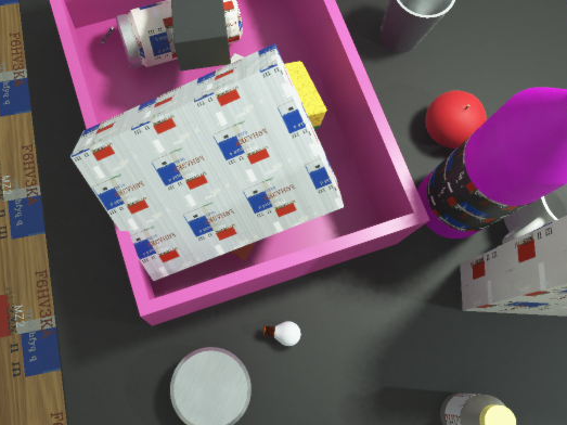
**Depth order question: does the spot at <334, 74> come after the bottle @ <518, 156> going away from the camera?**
Yes.

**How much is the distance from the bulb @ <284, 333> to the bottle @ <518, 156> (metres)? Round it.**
Around 0.31 metres, point to point.

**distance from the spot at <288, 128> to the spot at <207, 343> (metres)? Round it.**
That's roughly 0.28 metres.

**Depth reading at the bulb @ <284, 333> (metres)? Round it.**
It's roughly 0.71 metres from the lens.

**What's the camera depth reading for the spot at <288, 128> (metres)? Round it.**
0.57 metres or so.

